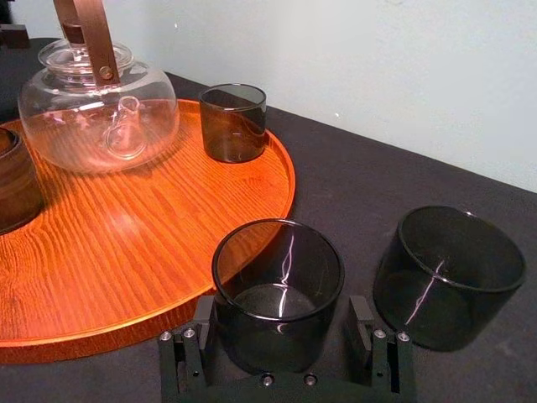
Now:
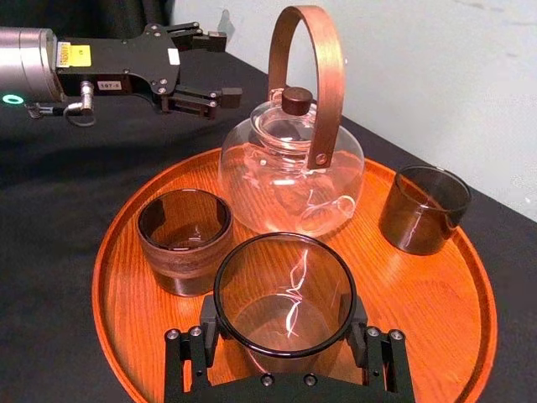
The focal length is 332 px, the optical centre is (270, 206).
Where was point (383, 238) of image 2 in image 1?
[209, 158]
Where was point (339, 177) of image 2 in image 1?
[141, 98]
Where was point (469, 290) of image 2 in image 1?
[281, 179]
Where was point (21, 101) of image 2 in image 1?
out of view
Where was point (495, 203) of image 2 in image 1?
[313, 121]
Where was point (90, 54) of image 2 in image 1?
out of view
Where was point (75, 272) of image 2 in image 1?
out of view
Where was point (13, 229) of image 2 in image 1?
out of view
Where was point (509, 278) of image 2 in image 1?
[318, 166]
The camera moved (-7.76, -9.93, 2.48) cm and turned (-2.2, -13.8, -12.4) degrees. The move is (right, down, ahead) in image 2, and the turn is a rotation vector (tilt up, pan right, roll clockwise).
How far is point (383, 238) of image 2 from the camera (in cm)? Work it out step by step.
In image 1: (209, 158)
Lens distortion: small
With the camera's turn undone = (209, 158) rotated by (2.2, 13.8, 12.4) degrees = (302, 142)
Shift in y = 142 - 238 = -96 px
Pixels from centre = 142 - 206 = -64 px
Depth = (focal length · move down - pixels from centre · move ahead) / shift = (332 · (-9.93) - (-64) · 2.48) / (-96) = (-3296.76 - (-158.72)) / (-96) = -3138.04 / (-96) = 32.7 cm
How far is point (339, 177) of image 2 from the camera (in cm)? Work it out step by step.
In image 1: (141, 98)
Lens distortion: small
With the camera's turn undone = (141, 98) rotated by (2.2, 13.8, 12.4) degrees = (251, 74)
Shift in y = 74 - 177 = -103 px
Pixels from centre = 74 - 206 = -132 px
Depth = (focal length · move down - pixels from centre · move ahead) / shift = (332 · (-9.93) - (-132) · 2.48) / (-103) = (-3296.76 - (-327.36)) / (-103) = -2969.4 / (-103) = 28.8 cm
